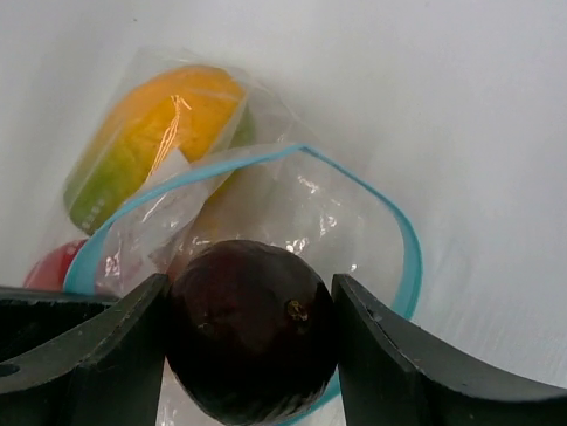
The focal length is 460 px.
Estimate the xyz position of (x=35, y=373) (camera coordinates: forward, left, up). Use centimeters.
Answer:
(7.0, 3.9, -2.5)

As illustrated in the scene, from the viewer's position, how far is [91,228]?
22.2 centimetres

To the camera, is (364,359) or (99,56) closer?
(364,359)

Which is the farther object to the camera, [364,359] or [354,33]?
[354,33]

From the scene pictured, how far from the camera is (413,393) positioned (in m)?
0.074

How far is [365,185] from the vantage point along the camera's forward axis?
228 mm

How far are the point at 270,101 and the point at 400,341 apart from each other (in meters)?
0.192

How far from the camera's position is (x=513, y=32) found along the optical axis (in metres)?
0.223

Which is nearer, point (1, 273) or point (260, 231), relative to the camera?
point (260, 231)

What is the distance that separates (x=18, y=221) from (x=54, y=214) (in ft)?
0.108

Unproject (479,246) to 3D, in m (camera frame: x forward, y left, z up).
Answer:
(0.208, -0.088, -0.015)

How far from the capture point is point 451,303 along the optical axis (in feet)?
0.678

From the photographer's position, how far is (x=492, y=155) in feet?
0.703

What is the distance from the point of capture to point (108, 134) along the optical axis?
0.221m

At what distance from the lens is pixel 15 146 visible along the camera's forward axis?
0.322 meters

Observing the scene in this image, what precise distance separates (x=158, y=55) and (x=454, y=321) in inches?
9.24

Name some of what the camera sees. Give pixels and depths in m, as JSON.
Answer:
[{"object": "zip-top bag", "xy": [276, 212], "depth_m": 0.244}]

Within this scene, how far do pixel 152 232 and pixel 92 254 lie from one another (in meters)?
0.025
